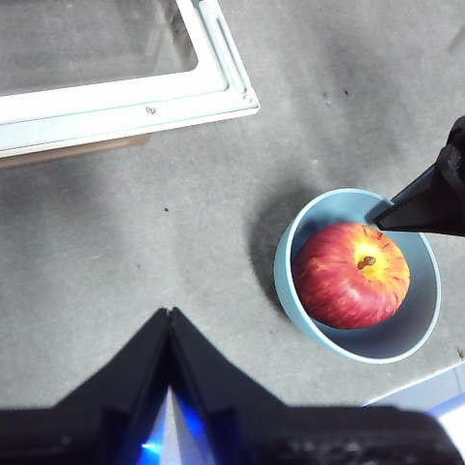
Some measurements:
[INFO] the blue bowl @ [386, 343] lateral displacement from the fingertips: Right: 15.1 centimetres
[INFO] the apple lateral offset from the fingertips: Right: 12.1 centimetres
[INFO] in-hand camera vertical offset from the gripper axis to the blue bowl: Down: 10.9 centimetres
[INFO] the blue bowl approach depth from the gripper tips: 15.7 centimetres
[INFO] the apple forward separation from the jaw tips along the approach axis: 16.1 centimetres
